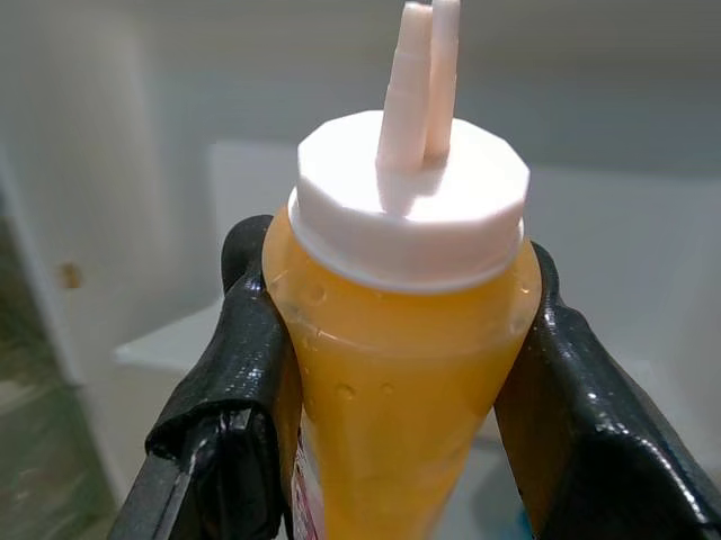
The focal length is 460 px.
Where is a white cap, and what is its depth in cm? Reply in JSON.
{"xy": [429, 231], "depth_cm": 5.7}
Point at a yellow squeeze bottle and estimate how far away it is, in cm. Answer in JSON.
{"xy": [401, 267], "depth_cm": 5.9}
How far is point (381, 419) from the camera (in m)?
0.07
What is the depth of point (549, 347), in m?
0.07
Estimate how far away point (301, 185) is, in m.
0.06
